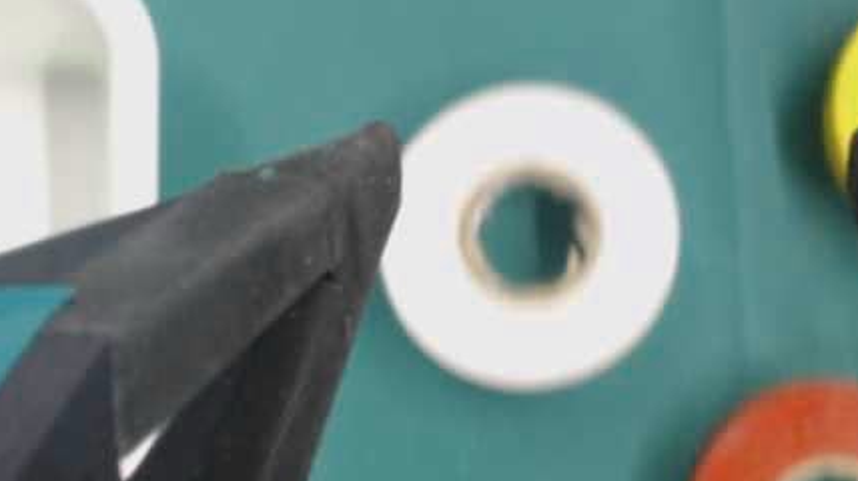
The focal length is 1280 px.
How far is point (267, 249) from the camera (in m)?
0.12
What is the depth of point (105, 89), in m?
0.35
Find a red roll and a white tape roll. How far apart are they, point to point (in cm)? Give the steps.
Red roll: pixel (806, 431), depth ≈ 32.4 cm
White tape roll: pixel (500, 333), depth ≈ 32.5 cm
Offset in the image plane ≈ 8.2 cm
Depth offset = 32.5 - 32.4 = 0.1 cm
Total distance = sqrt(offset in the image plane^2 + depth offset^2) = sqrt(8.2^2 + 0.1^2) = 8.2 cm
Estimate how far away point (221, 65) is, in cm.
35.1
